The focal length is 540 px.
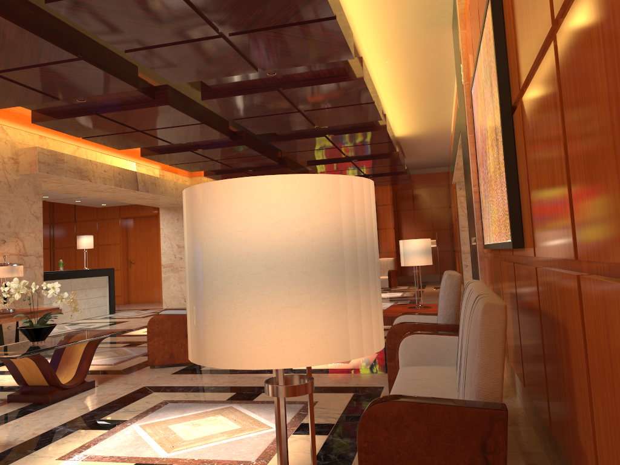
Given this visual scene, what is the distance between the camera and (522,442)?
3.12 meters

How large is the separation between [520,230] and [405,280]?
687 inches

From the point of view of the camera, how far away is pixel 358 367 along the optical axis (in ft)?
17.9

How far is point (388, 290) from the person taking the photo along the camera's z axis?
16076 mm

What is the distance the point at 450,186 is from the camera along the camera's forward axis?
17.1 metres

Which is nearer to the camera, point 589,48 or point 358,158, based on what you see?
point 589,48

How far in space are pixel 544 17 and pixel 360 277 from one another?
1583mm

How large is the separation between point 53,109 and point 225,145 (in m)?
3.32

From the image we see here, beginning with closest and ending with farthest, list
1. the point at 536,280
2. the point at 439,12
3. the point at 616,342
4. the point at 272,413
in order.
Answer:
the point at 616,342 < the point at 536,280 < the point at 272,413 < the point at 439,12

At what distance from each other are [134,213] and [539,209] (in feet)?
51.0

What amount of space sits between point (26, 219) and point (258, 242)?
30.1 ft

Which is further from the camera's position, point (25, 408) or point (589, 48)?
point (25, 408)

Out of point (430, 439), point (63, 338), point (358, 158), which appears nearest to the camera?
point (430, 439)

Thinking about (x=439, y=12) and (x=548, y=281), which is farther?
(x=439, y=12)

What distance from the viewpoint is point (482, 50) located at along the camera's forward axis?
12.0 feet

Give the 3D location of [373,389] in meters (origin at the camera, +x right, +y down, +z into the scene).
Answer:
(0.54, 1.51, 4.54)

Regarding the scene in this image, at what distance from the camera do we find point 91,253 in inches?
660

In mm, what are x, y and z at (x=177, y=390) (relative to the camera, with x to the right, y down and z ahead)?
(-1218, 1642, 4916)

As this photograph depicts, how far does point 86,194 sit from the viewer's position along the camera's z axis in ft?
37.5

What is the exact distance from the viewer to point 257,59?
5.73 meters

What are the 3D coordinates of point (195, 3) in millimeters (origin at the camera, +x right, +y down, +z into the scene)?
(-957, -1736, 4497)

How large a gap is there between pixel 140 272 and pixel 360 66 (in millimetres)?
12246

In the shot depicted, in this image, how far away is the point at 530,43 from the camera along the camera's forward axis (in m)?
2.25
